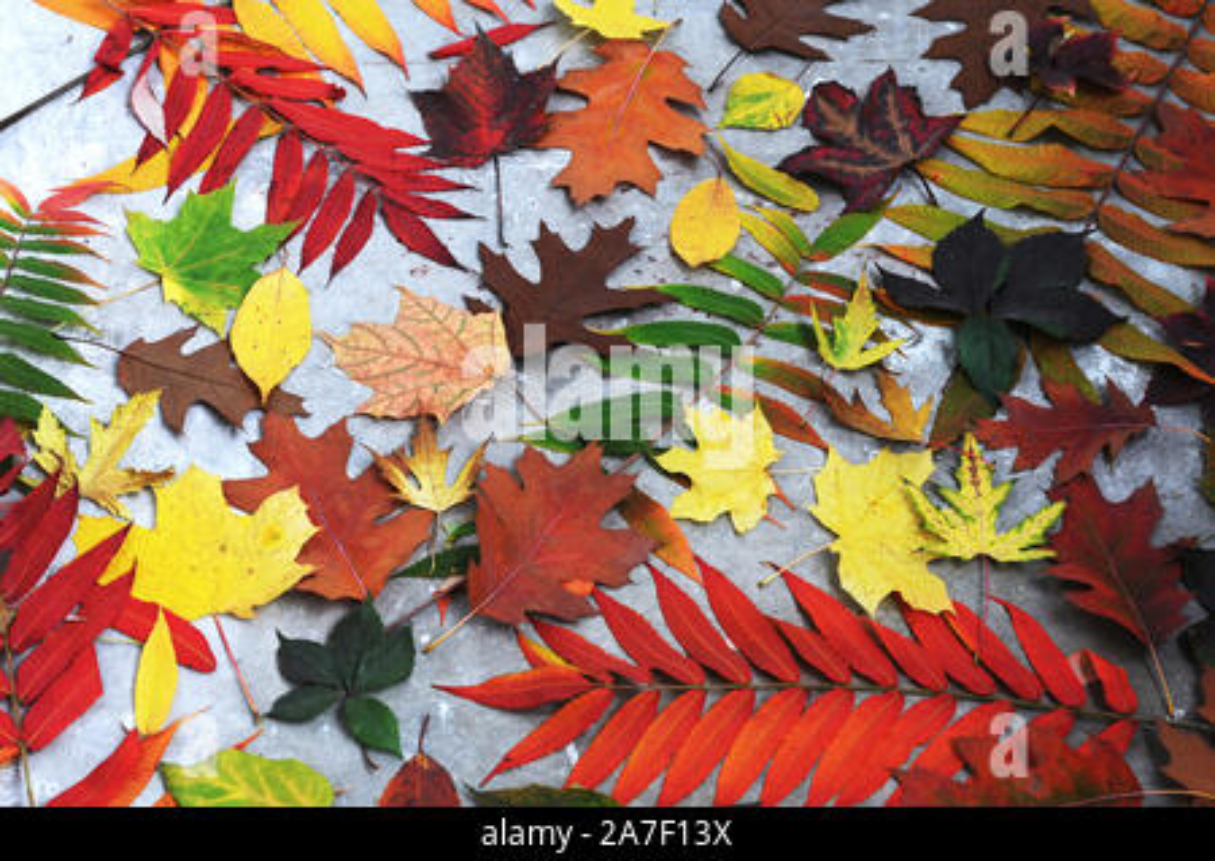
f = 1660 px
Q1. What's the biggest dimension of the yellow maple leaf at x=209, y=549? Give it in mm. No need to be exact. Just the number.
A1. 125

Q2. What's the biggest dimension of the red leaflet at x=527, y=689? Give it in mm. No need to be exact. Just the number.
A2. 82

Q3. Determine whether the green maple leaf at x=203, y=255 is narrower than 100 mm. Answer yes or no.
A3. Yes

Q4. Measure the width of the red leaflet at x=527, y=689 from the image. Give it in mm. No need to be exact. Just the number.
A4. 20

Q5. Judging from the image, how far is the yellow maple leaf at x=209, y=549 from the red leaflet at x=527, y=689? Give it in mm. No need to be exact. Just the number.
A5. 189

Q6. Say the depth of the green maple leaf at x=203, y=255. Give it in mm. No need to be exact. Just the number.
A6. 988

